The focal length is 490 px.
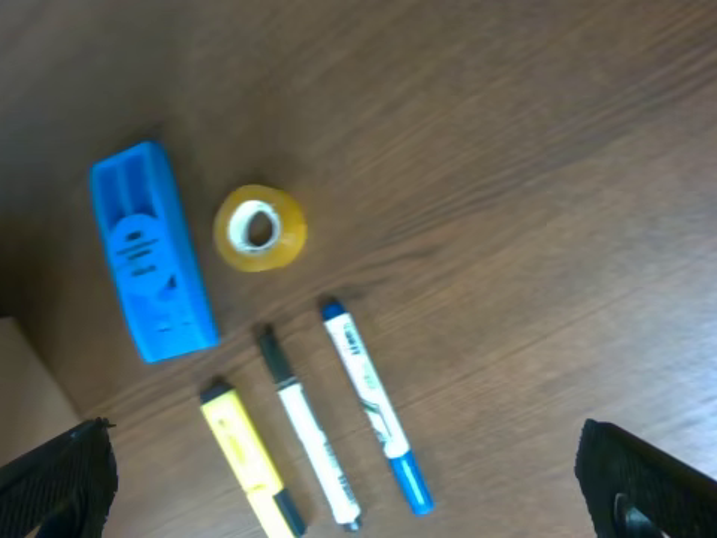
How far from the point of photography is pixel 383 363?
0.308 meters

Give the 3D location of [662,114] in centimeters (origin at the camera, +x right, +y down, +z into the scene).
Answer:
(16.2, -8.3, 25.9)

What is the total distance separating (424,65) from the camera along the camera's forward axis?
0.290m

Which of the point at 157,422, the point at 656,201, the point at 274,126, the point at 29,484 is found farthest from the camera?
the point at 157,422

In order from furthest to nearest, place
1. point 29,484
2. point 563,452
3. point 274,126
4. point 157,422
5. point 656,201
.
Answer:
1. point 157,422
2. point 274,126
3. point 563,452
4. point 656,201
5. point 29,484

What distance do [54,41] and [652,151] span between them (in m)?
0.417

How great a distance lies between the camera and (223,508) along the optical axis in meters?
0.347

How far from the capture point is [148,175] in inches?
12.53

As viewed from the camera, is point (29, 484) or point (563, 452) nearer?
point (29, 484)

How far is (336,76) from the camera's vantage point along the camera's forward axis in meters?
0.305

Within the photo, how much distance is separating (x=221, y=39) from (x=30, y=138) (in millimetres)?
180

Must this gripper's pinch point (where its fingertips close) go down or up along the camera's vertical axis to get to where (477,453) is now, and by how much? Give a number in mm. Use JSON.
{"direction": "down", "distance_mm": 78}

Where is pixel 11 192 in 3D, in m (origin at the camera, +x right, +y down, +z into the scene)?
(-0.279, -0.062, 0.381)

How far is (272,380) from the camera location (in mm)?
330

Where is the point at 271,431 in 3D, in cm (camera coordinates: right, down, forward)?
(-6.0, 11.1, 33.2)

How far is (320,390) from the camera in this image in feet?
1.052

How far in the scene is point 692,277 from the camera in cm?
26.0

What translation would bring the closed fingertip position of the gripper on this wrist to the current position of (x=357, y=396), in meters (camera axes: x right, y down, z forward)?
(0.001, 0.048, 0.219)

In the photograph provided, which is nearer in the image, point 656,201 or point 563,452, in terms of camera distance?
point 656,201

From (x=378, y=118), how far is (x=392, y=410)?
7.10 inches

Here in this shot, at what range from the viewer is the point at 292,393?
0.312m

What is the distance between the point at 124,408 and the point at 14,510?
33.3cm

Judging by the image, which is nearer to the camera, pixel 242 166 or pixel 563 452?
pixel 563 452

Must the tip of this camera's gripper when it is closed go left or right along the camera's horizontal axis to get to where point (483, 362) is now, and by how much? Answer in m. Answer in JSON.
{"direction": "right", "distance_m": 0.076}

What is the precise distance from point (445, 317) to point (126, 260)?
21.4 centimetres

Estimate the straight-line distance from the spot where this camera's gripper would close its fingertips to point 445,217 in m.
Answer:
0.215

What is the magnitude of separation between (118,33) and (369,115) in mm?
201
